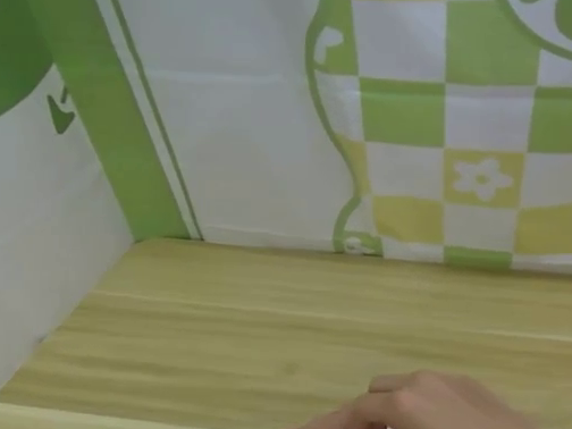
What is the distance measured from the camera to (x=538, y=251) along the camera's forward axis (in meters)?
0.536

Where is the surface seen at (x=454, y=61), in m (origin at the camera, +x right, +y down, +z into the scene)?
(0.129, -0.134, 0.418)

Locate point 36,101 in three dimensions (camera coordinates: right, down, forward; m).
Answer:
(-0.211, -0.111, 0.561)

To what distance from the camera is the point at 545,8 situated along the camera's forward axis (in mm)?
372

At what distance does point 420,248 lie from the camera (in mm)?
595

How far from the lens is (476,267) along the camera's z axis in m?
0.594

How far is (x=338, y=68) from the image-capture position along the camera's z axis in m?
0.457

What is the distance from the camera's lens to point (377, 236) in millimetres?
602

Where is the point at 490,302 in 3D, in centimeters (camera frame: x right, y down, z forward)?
(20.9, 10.3, 55.1)

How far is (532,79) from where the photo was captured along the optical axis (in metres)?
0.408

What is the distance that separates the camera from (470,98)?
17.09 inches

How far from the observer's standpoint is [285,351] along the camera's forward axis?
0.547m
